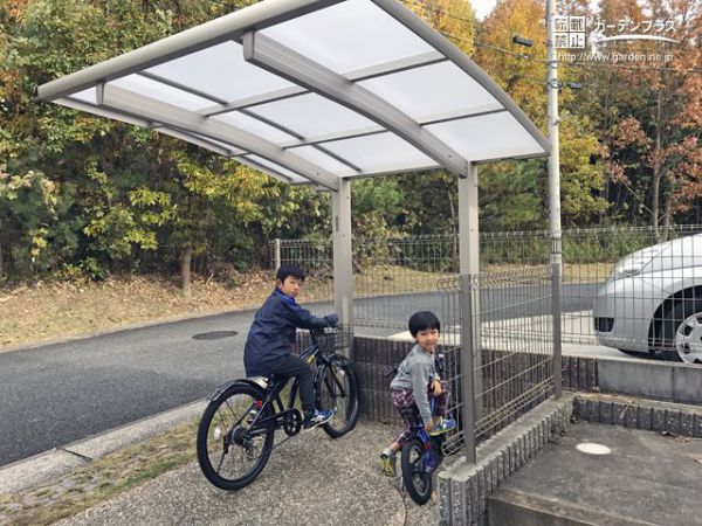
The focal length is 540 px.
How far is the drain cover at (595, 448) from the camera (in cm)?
338.6
